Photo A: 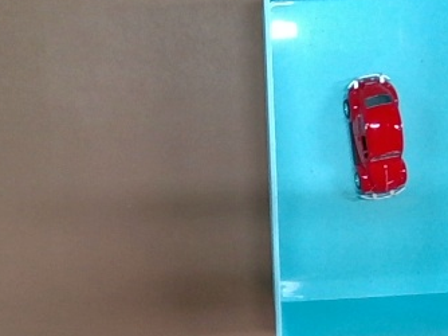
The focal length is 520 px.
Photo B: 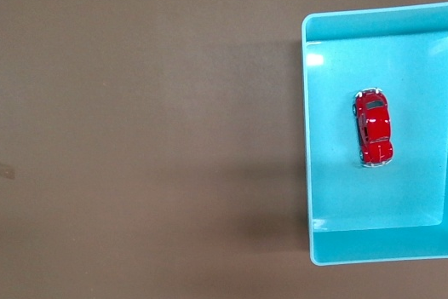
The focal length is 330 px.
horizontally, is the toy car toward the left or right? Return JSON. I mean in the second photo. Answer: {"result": "right"}
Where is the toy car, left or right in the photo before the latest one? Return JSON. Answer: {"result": "right"}
